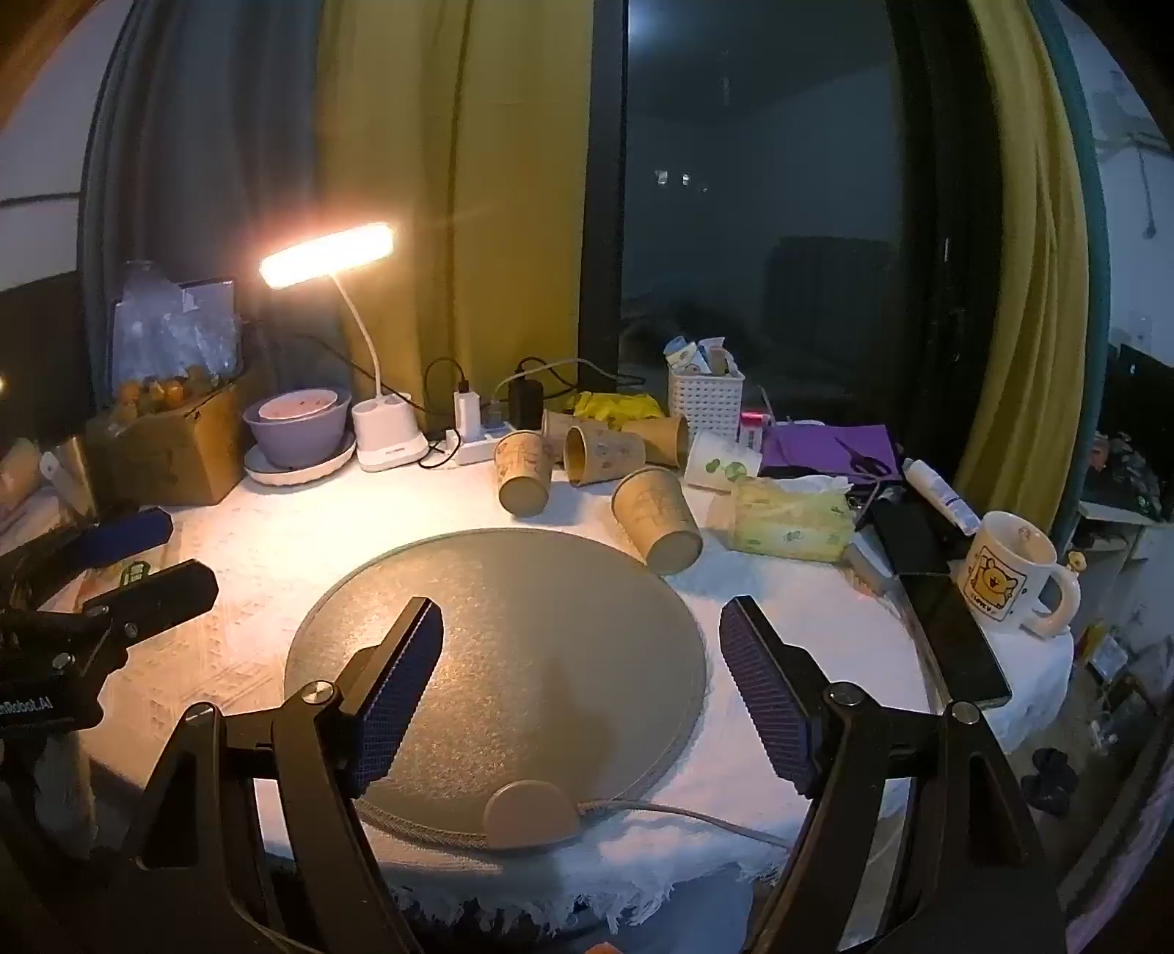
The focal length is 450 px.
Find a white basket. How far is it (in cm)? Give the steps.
Location: (706, 402)
Opposite edges: (668, 399), (741, 407)
Apparent span = sqrt((741 - 668)**2 + (407 - 399)**2) = 73 px
Actual span ~ 10.2 cm
Depth = focal length * actual span / apparent span = 450 * 10.2 / 73 = 62.9 cm
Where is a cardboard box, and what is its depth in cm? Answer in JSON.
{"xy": [197, 459], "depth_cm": 41.0}
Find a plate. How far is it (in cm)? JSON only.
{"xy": [258, 468], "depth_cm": 50.3}
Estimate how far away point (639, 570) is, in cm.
39.3
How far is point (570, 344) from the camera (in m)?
0.639
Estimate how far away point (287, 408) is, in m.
0.555
